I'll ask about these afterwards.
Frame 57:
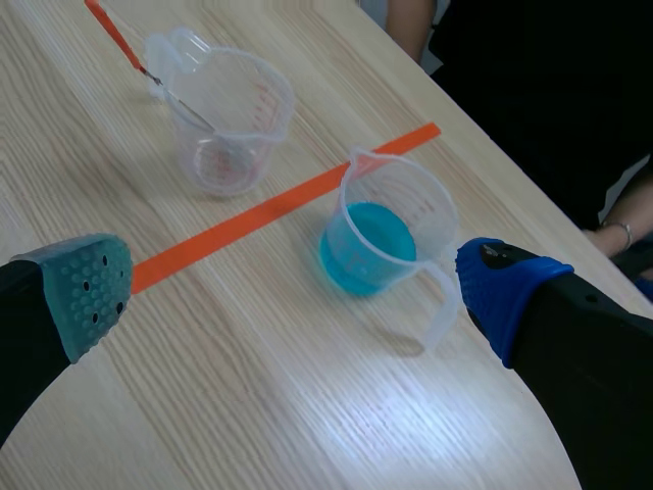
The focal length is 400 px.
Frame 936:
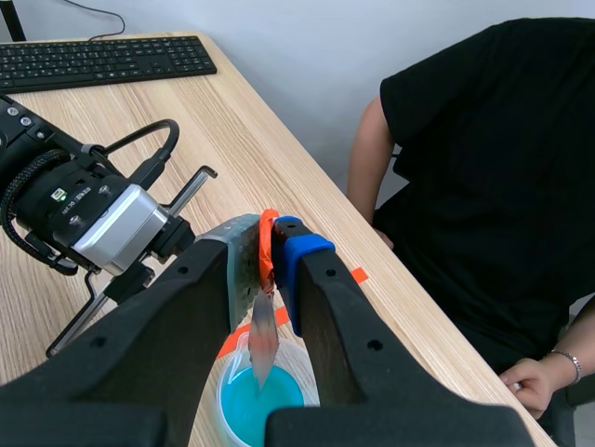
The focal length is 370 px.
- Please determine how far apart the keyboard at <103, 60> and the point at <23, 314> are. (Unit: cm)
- 46.5 centimeters
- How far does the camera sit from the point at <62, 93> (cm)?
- 58.5 centimeters
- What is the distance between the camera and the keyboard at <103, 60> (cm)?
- 63.5 centimeters
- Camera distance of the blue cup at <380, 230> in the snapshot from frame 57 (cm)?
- 35.1 centimeters
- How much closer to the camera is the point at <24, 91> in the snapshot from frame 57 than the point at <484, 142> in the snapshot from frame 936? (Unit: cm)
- 24.4 centimeters
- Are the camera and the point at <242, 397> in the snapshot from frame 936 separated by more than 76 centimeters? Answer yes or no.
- No
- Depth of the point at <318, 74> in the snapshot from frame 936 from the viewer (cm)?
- 83.0 centimeters
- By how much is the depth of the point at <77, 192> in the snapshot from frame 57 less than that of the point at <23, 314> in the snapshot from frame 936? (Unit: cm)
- 7.0 centimeters
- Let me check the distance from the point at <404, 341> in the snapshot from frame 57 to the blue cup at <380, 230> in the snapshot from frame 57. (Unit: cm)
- 9.7 centimeters
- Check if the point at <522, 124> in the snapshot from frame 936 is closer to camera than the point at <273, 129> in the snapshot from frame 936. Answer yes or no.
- Yes
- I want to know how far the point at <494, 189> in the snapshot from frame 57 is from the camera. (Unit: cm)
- 46.6 centimeters
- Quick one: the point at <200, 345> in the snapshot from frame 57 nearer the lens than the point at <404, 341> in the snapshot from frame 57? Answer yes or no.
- Yes
